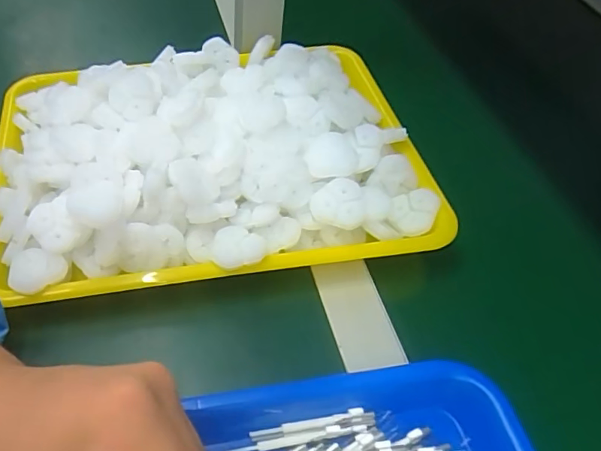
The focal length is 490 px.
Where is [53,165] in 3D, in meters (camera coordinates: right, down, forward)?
(-0.177, -0.043, 0.325)

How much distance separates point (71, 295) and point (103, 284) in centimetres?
2.1

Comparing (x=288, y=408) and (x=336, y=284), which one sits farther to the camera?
(x=336, y=284)

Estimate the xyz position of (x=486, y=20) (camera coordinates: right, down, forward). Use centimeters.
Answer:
(34.1, -38.6, 100.5)

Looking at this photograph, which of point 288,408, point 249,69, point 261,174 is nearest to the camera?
point 288,408

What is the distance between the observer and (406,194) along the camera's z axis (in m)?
0.378

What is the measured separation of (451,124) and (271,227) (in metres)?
1.102

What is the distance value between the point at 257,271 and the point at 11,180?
196 mm

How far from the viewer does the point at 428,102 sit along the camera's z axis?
1.318 m

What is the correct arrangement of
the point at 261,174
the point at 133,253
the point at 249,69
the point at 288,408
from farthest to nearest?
the point at 249,69
the point at 261,174
the point at 133,253
the point at 288,408

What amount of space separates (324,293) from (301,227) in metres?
0.048

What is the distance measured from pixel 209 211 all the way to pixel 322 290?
9.5 centimetres

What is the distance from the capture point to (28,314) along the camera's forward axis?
0.282 metres

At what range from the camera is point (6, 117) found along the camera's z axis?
374 mm

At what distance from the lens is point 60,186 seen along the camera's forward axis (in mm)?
327

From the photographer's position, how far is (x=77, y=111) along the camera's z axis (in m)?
0.350

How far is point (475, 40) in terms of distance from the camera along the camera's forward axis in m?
1.076

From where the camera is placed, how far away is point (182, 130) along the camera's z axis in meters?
0.345

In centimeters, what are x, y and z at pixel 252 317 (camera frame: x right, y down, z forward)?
(-3.3, 6.2, 32.7)

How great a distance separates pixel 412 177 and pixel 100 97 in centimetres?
24.7

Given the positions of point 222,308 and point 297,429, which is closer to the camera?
point 297,429

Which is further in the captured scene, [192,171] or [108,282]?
[192,171]

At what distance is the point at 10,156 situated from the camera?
34.3 cm
